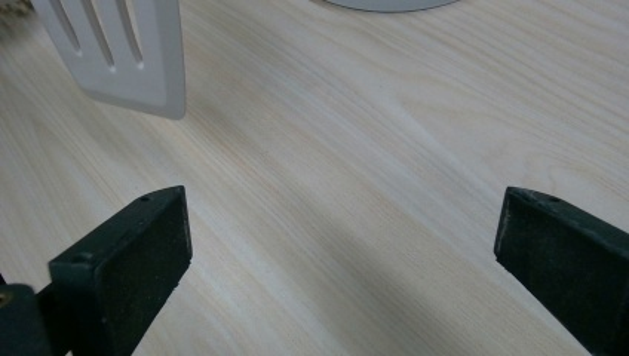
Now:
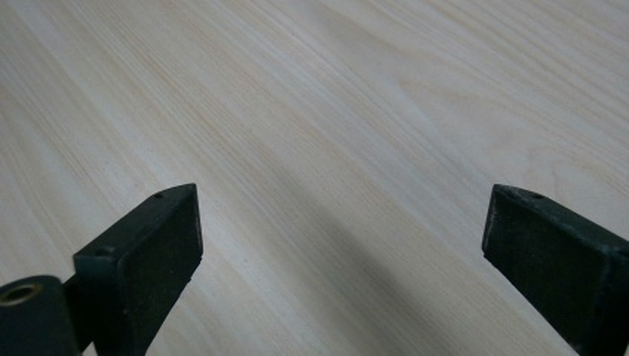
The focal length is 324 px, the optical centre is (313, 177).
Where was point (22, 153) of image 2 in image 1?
[60, 182]
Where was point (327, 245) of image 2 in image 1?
[342, 254]
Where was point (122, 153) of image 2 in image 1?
[150, 178]
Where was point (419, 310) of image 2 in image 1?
[433, 312]
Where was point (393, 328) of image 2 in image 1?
[410, 330]
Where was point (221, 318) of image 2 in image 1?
[246, 327]
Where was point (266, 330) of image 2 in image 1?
[289, 336]
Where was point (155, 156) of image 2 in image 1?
[180, 179]
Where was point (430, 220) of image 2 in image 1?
[438, 226]
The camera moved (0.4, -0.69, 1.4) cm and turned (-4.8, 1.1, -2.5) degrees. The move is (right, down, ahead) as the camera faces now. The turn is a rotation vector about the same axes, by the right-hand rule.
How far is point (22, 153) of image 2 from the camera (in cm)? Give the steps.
Match in image 1: (60, 182)
Lens distortion: small
Corrected for the turn = (60, 182) rotated by (4.8, -1.1, 2.5) degrees = (49, 143)
Shift in x = 49 - 22 = 27 px
Pixels from centre = 49 - 313 = -264 px
Depth = (focal length × move right - pixels from centre × move ahead) / shift = (324 × 0.4 - (-264) × 1.4) / 27 = (129.6 - (-369.6)) / 27 = 499.2 / 27 = 18.5 cm
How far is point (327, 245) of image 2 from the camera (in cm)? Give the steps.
Match in image 1: (342, 254)
Lens distortion: small
Corrected for the turn = (342, 254) rotated by (4.8, -1.1, 2.5) degrees = (333, 227)
Shift in y = 227 - 245 = -18 px
Pixels from centre = 227 - 177 = 50 px
Depth = (focal length × move down - pixels from centre × move ahead) / shift = (324 × (-0.69) - 50 × 1.4) / (-18) = (-223.56 - 70) / (-18) = -293.56 / (-18) = 16.3 cm
